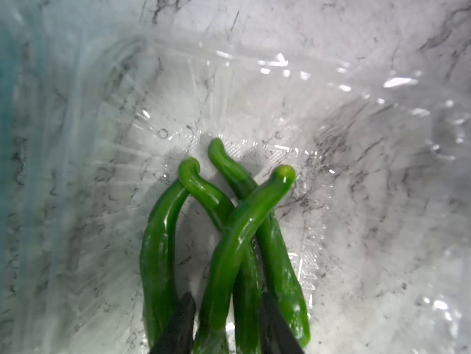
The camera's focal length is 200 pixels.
end effector lateral offset to the small green pepper at <158, 248>: 1.2 inches left
the small green pepper at <158, 248> distance along gripper axis: 0.6 inches
Vertical TCP aim correction toward the small green pepper at <158, 248> (wrist cam): Up
